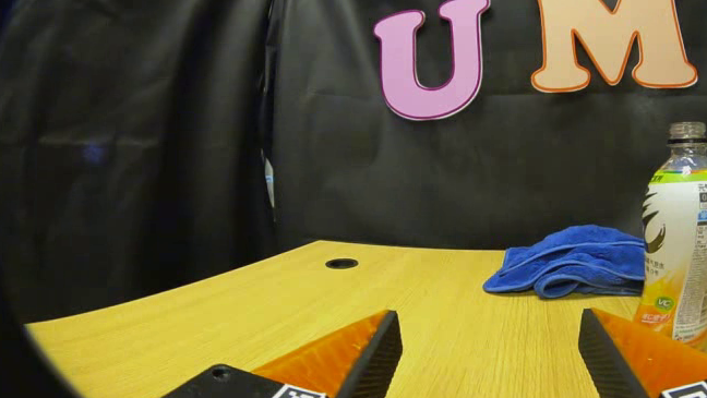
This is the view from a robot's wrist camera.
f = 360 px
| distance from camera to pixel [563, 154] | 61 centimetres |
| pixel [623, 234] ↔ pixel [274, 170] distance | 77 centimetres |
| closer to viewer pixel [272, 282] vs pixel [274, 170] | pixel [272, 282] |
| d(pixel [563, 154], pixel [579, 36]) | 30 centimetres |
